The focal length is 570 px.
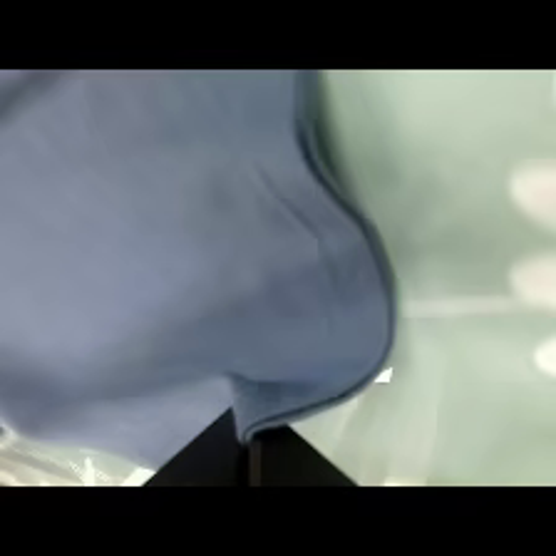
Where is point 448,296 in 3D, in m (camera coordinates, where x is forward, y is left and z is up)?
(0.167, -0.061, 0.004)

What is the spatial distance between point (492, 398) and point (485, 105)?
0.092 m

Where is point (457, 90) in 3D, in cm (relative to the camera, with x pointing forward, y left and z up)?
(13.4, -5.1, 5.1)

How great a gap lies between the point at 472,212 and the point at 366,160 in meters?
0.031

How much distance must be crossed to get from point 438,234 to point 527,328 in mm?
37

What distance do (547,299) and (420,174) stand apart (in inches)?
1.85

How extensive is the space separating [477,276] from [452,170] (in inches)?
1.26

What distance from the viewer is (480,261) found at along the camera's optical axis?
6.11 inches

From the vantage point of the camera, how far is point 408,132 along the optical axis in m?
0.146

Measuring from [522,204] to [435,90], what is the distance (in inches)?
1.38

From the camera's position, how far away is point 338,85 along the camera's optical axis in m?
0.147

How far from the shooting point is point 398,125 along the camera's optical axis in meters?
0.146

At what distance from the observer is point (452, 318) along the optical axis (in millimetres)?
171

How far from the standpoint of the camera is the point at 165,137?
0.172 m

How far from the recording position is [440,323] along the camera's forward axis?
0.175 m

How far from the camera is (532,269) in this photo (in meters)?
0.148

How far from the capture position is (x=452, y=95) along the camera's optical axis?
0.135m

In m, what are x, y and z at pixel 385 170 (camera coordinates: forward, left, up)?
(0.155, -0.039, 0.038)
